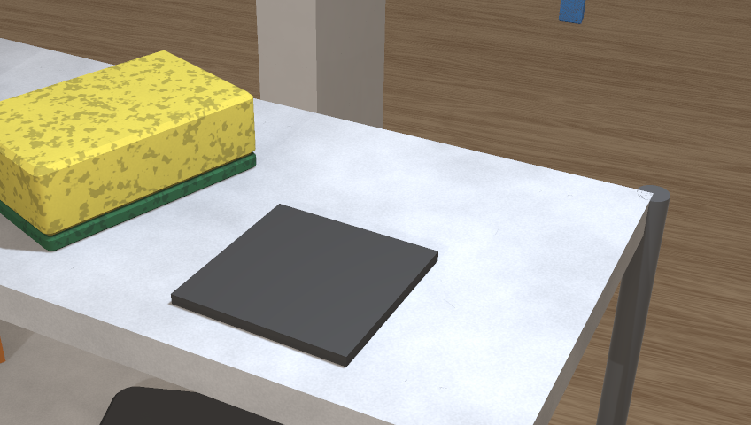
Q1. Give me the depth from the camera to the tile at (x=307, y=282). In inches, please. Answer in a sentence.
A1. As far as I can tell, the tile at (x=307, y=282) is 13.6 in from the camera.

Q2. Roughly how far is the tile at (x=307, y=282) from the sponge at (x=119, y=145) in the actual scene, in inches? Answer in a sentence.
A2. The tile at (x=307, y=282) and the sponge at (x=119, y=145) are 3.4 in apart.

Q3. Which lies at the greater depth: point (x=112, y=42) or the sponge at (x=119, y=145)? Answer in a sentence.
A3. In terms of distance to the camera, between point (x=112, y=42) and the sponge at (x=119, y=145) the larger belongs to point (x=112, y=42).

